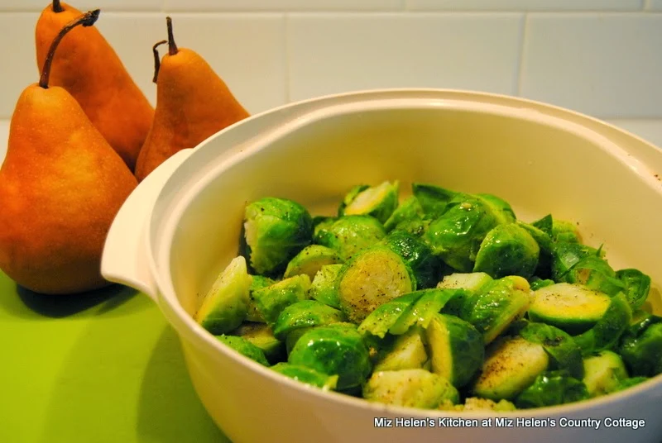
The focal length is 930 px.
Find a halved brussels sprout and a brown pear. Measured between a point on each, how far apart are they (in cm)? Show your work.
Halved brussels sprout: at (410, 388), depth ≈ 35.9 cm
Brown pear: at (185, 105), depth ≈ 49.0 cm
Gap across the image ≈ 16.6 cm
Depth gap = 49.0 - 35.9 = 13.1 cm
Distance = sqrt(gap across the image^2 + depth gap^2) = sqrt(16.6^2 + 13.1^2) = 21.1 cm
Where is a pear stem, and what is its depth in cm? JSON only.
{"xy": [68, 27], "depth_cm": 45.4}
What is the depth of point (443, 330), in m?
0.375
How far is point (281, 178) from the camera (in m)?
0.490
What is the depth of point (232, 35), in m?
0.590
